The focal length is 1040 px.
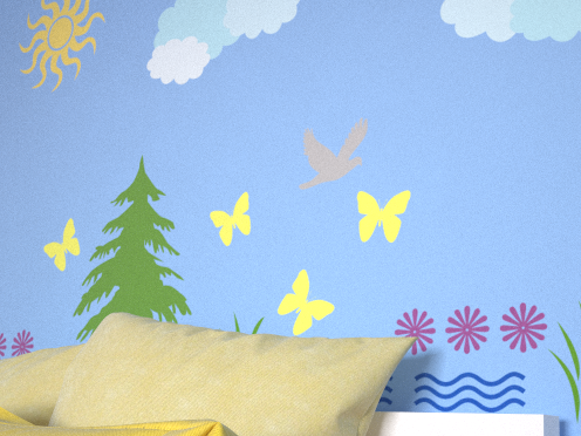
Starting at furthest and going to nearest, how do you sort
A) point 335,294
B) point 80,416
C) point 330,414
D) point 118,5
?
1. point 118,5
2. point 335,294
3. point 80,416
4. point 330,414

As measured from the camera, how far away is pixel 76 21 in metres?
2.44

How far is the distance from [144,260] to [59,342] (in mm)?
294

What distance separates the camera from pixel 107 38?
2357mm

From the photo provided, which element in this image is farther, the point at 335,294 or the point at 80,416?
the point at 335,294

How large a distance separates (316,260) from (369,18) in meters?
0.45

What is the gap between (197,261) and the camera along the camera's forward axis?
6.68 feet

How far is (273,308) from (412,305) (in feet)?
0.98

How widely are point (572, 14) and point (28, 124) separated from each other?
54.0 inches

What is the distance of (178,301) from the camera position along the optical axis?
205 cm

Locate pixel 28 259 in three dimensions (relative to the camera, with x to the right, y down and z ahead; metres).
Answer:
(-0.59, 0.09, 2.38)

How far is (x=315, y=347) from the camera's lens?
5.12 feet

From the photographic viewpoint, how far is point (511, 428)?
1.46m

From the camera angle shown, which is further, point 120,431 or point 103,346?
point 103,346

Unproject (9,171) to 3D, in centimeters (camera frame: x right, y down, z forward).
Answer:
(-67, -11, 249)

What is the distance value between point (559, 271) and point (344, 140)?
0.49 meters

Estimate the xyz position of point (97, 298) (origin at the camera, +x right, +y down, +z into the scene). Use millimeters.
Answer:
(-406, 169, 2201)

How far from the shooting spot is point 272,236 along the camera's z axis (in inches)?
75.9

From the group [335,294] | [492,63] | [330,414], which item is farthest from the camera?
[335,294]

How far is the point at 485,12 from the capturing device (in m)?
1.73

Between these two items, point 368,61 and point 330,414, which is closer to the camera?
point 330,414

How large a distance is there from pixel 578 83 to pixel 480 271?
1.08 feet

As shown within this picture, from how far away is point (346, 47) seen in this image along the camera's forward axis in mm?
1905
